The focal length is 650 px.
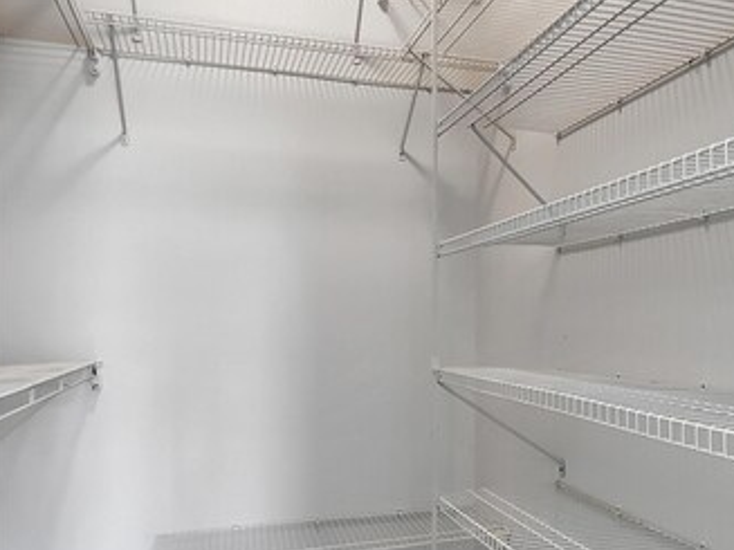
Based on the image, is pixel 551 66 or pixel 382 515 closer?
pixel 551 66

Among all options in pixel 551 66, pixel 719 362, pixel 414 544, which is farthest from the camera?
pixel 414 544

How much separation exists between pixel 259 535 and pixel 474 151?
1381 millimetres

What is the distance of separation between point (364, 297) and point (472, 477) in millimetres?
710

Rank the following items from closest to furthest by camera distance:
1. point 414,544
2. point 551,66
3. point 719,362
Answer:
point 719,362, point 551,66, point 414,544

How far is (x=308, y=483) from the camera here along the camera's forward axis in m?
1.98

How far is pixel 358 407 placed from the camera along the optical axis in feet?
6.66

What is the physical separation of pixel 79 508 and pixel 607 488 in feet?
4.64

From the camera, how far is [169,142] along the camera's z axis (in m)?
1.94

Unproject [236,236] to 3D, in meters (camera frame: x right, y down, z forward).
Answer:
(-0.38, -0.11, 1.97)

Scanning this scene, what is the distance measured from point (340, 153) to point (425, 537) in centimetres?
120

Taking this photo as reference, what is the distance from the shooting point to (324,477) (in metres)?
1.99

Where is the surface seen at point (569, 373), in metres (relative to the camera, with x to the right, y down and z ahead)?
(0.53, 0.26, 1.65)

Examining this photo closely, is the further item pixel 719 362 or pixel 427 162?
pixel 427 162

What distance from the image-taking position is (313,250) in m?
2.01

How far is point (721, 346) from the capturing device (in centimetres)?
116

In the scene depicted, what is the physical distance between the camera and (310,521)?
1972 mm

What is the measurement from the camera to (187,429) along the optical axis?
1.91 meters

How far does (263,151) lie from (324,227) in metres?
0.29

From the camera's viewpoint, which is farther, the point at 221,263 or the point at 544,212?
the point at 221,263

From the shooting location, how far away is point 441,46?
6.36ft

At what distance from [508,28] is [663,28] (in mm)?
672

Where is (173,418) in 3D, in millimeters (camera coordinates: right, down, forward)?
(-549, 416, 1908)
